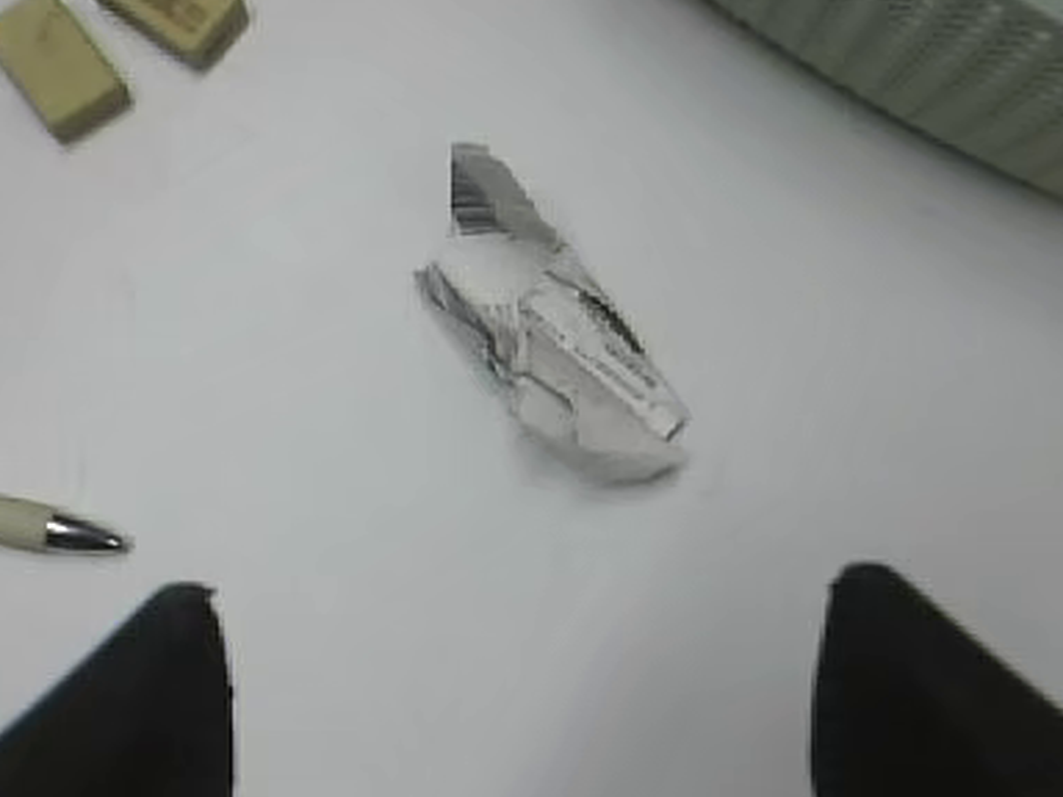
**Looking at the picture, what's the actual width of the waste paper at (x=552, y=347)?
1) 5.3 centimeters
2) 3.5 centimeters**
2) 3.5 centimeters

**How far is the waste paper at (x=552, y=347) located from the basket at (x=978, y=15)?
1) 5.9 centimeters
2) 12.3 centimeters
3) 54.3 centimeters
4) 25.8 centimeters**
2) 12.3 centimeters

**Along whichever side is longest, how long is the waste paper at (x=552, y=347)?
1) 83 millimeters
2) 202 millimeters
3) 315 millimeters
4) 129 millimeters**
1) 83 millimeters

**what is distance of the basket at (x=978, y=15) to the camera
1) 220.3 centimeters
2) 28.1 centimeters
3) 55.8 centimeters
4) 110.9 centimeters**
2) 28.1 centimeters

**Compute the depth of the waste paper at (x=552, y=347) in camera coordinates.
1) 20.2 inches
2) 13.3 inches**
2) 13.3 inches

